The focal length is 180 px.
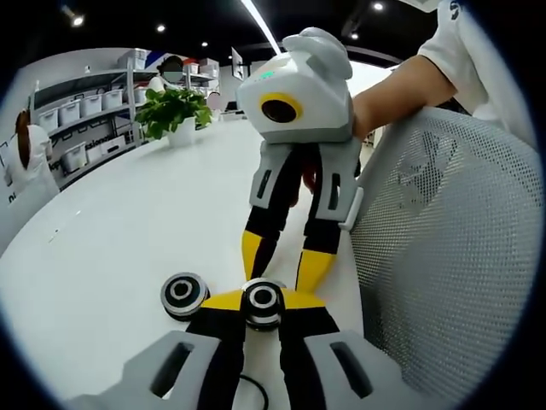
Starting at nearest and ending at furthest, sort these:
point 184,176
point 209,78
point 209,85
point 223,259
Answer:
point 223,259 → point 184,176 → point 209,78 → point 209,85

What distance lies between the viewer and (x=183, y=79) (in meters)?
2.749

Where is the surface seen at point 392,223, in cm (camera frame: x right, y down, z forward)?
(13.7, 1.7, 16.7)

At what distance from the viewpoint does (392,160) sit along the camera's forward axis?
19.0 cm

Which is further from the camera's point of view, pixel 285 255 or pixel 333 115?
pixel 285 255

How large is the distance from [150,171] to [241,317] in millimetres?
531

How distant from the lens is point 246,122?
1.389 m

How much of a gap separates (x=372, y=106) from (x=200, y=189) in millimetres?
309

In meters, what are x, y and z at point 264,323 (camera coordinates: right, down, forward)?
(-0.003, 0.079, 0.106)

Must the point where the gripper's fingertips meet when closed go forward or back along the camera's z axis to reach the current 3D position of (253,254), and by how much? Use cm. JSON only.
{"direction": "forward", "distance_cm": 2.9}

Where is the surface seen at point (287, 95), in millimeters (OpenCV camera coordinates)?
(11, -66, 90)

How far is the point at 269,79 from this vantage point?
0.279ft

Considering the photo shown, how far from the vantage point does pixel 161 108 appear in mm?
567

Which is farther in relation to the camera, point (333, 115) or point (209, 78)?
point (209, 78)

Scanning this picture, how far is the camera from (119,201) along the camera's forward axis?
30.1 cm

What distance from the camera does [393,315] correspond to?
109 mm

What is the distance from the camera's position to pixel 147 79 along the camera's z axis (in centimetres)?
191.4

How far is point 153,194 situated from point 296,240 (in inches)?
11.79

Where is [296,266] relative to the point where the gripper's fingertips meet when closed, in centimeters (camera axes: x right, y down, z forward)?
(2.3, -0.2, 5.2)

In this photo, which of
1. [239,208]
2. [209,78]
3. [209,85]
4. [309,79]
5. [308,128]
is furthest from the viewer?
[209,85]

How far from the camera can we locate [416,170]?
0.487 ft

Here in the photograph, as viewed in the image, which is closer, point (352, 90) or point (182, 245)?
point (182, 245)

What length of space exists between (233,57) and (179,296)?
7.173 feet

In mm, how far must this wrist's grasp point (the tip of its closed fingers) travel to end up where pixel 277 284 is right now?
15

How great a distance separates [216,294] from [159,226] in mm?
148

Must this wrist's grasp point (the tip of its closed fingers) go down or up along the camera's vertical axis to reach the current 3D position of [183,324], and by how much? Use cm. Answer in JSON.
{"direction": "down", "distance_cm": 3.6}

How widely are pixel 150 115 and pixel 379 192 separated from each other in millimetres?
831
